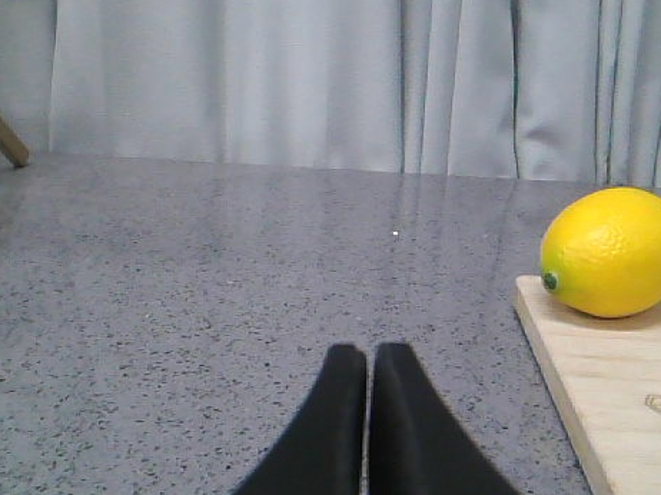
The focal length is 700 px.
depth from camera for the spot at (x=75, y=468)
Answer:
28.2 cm.
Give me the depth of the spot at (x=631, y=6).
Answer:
65.4 cm.
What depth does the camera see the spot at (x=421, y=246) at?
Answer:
52.6 cm.
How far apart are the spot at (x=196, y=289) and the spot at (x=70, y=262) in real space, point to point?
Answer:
9.6 cm.
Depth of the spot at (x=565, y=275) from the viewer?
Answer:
35.2 cm.
